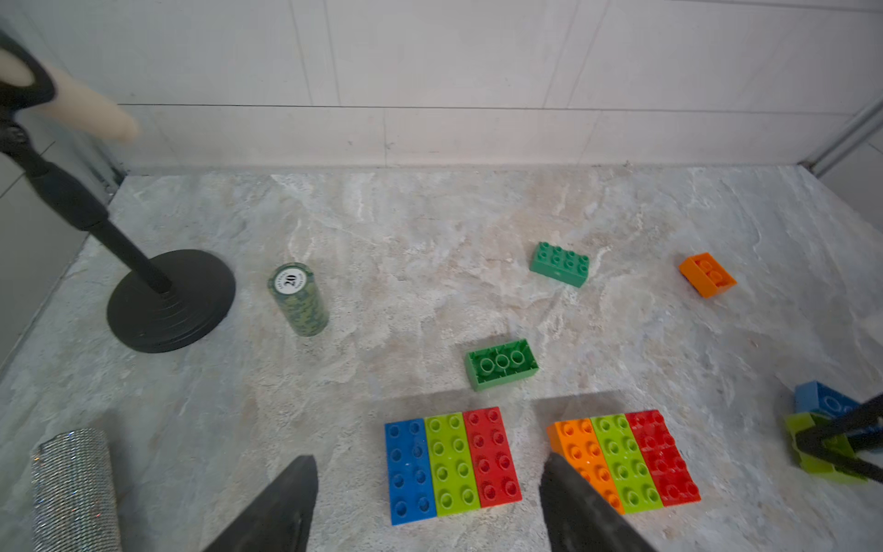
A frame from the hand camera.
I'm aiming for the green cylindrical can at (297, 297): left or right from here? left
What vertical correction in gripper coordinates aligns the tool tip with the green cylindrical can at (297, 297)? down: 1.5 in
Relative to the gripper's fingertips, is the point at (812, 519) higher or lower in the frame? lower
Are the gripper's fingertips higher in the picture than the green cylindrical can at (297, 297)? no
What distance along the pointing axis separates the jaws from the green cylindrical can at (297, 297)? roughly 6.7 in
